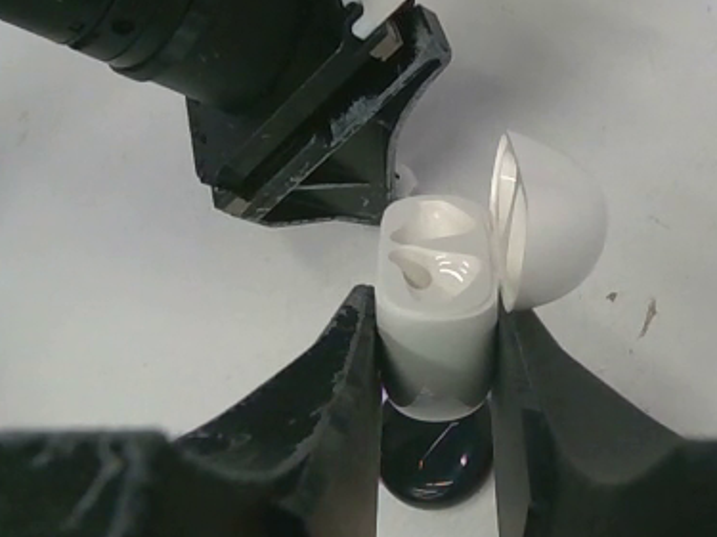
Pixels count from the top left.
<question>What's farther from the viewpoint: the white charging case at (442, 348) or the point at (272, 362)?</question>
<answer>the point at (272, 362)</answer>
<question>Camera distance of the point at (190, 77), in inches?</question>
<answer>about 9.0 inches</answer>
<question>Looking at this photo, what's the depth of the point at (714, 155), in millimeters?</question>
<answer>about 286 millimeters</answer>
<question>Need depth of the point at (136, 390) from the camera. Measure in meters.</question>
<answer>about 0.362 meters</answer>
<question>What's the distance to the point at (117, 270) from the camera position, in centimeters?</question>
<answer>about 40.0 centimeters</answer>
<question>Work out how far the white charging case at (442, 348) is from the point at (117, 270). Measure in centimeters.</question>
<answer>about 31.2 centimeters</answer>
